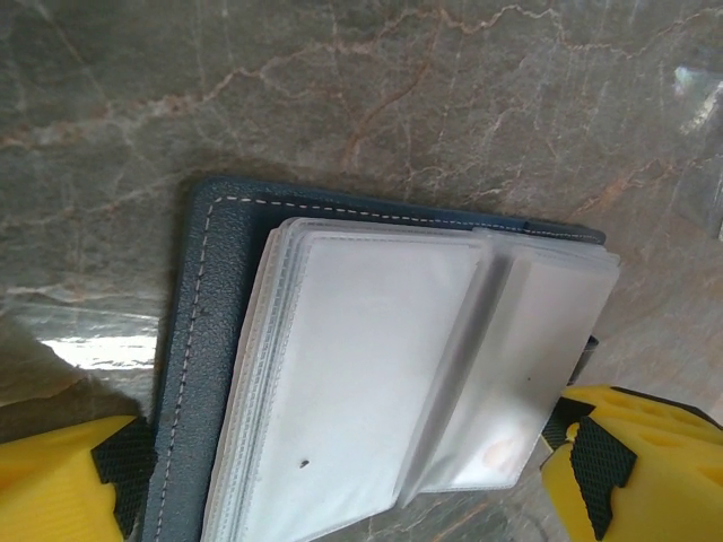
the holder at pixel column 209, row 340 depth along approach from the gripper tips: 0.2 inches
the holder at pixel column 209, row 340 left/right from fingers: 1.2 inches to the left
